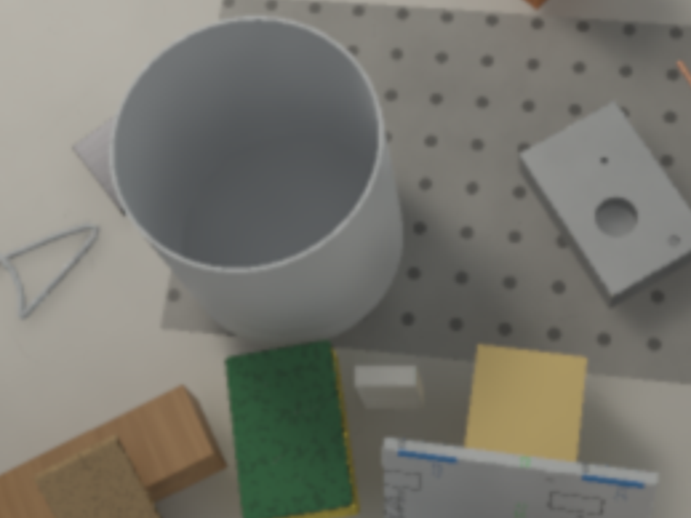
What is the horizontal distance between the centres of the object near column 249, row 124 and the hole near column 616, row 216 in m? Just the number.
0.181
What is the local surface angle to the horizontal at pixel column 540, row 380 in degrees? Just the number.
0
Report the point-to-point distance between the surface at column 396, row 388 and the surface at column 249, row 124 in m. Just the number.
0.182
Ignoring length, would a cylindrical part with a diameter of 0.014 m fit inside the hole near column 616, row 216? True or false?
True
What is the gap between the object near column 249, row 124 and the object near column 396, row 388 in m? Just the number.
0.035
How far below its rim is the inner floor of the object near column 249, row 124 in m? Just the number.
0.139
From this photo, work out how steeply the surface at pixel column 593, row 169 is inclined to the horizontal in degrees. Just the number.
2
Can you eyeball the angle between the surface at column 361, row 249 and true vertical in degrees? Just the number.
1
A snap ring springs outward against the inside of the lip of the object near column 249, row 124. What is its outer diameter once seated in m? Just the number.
0.128
